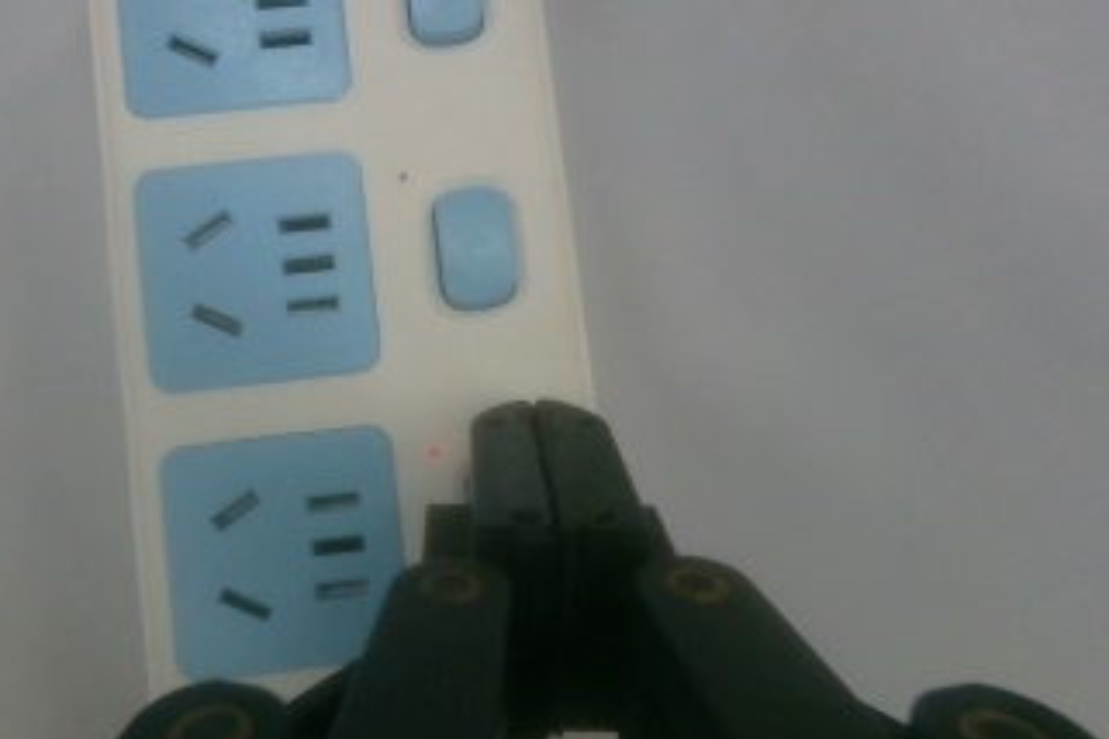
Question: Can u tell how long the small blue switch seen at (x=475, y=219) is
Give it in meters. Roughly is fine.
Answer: ~0.02 m.

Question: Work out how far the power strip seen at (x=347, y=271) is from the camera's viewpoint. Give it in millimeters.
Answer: ~113 mm.

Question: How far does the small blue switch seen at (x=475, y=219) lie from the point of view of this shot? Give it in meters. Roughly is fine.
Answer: ~0.11 m.

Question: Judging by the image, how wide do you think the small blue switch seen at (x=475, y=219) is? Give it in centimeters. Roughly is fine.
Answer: ~1 cm.

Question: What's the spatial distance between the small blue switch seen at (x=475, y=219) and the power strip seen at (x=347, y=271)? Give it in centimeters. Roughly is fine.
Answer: ~2 cm.

